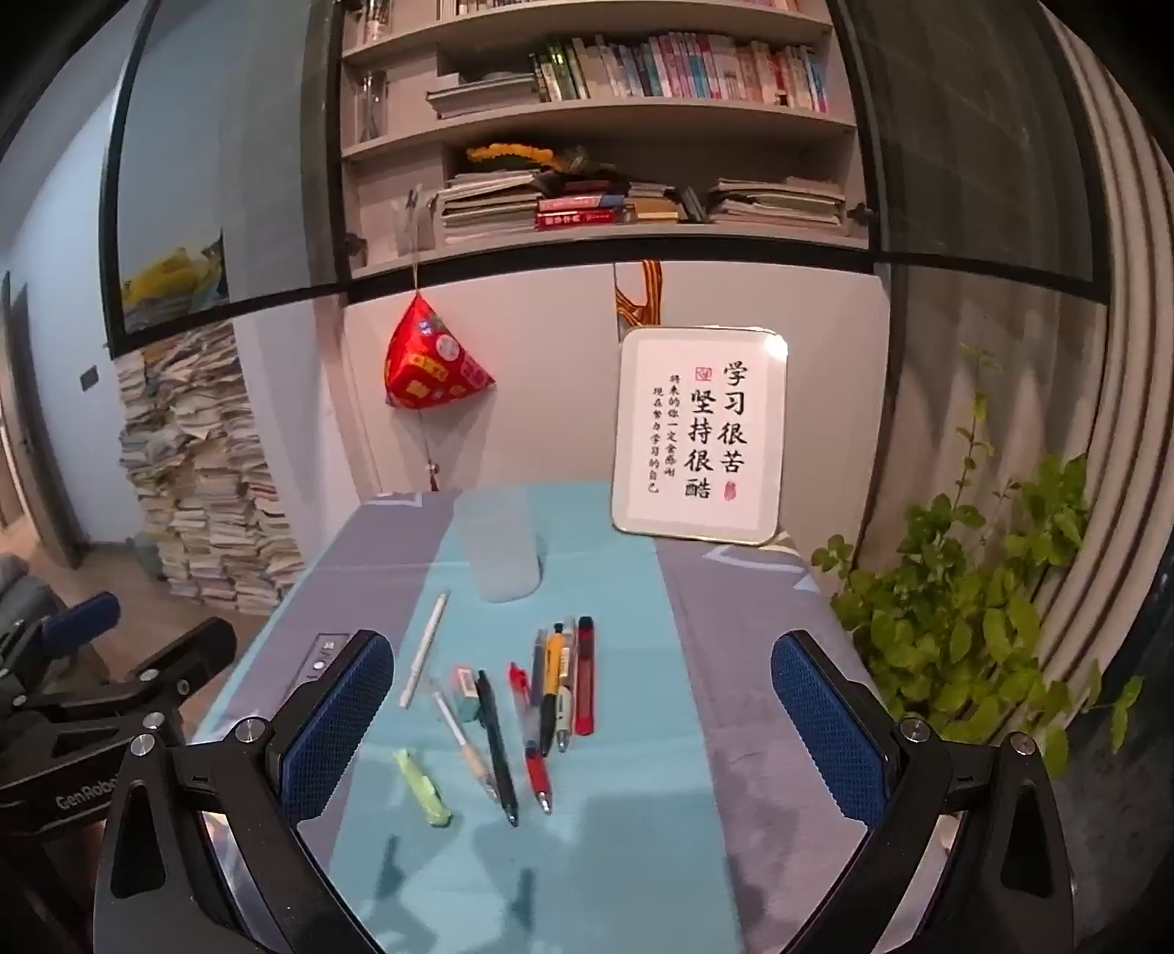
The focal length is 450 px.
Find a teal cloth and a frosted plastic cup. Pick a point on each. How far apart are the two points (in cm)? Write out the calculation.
Teal cloth: at (625, 869), depth: about 19.6 cm
Frosted plastic cup: at (495, 528), depth: about 39.4 cm
Offset in the image plane: about 21.4 cm
Depth offset = 39.4 - 19.6 = 19.8 cm
Total distance = sqrt(offset in the image plane^2 + depth offset^2) = sqrt(21.4^2 + 19.8^2) = 29.2 cm
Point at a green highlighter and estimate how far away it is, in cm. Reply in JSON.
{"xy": [422, 787], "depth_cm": 24.2}
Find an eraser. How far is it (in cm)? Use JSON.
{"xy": [467, 704], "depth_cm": 30.6}
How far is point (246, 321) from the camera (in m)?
0.668
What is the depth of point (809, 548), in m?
0.940
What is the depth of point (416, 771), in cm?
25.4
